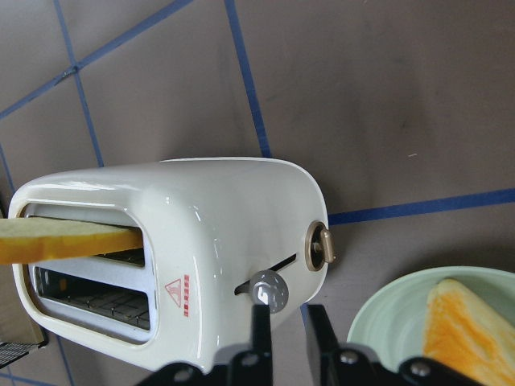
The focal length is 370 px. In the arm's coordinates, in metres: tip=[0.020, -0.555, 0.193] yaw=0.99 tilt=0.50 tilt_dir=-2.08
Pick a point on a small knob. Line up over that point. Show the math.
Small knob: at (269, 287)
Going straight down, the gripper lands at: (376, 233)
Error right in the picture ≈ -0.027 m
Error up in the picture ≈ 0.000 m
Picture right, in the arm's axes = (cos(yaw), sin(yaw)) = (cos(0.99), sin(0.99)) = (0.549, 0.836)
Picture up, in the arm's axes = (-sin(yaw), cos(yaw)) = (-0.836, 0.549)
Move = error right × picture right + error up × picture up = -0.027 × (0.549, 0.836) + 0.000 × (-0.836, 0.549) = (-0.015, -0.023) m
Target = tip + move = (0.020, -0.555) + (-0.015, -0.023) = (0.005, -0.578) m
Length of the move = √((-0.015)² + (-0.023)²) = 0.027 m
Lined up before moving (within 0.02 m)? 0.027 ≥ 0.02, so no
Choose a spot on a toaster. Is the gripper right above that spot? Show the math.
Toaster: at (226, 224)
Going straight down, the gripper lands at: (376, 233)
Error right in the picture ≈ -0.051 m
Error up in the picture ≈ 0.034 m
Picture right, in the arm's axes = (cos(yaw), sin(yaw)) = (cos(0.99), sin(0.99)) = (0.549, 0.836)
Picture up, in the arm's axes = (-sin(yaw), cos(yaw)) = (-0.836, 0.549)
Move = error right × picture right + error up × picture up = -0.051 × (0.549, 0.836) + 0.034 × (-0.836, 0.549) = (-0.056, -0.024) m
Target = tip + move = (0.020, -0.555) + (-0.056, -0.024) = (-0.036, -0.579) m
Length of the move = √((-0.056)² + (-0.024)²) = 0.061 m
Lined up (within 0.02 m)? 0.061 ≥ 0.02, so no
